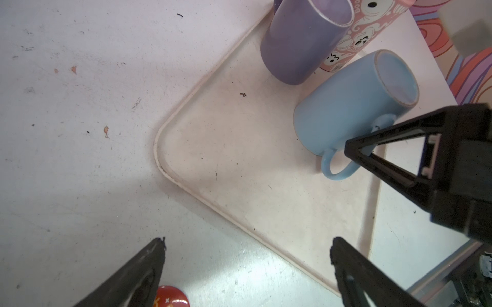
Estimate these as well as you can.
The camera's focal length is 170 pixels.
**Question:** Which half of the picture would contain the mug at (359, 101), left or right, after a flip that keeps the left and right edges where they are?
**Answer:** right

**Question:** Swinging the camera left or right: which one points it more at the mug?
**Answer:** right

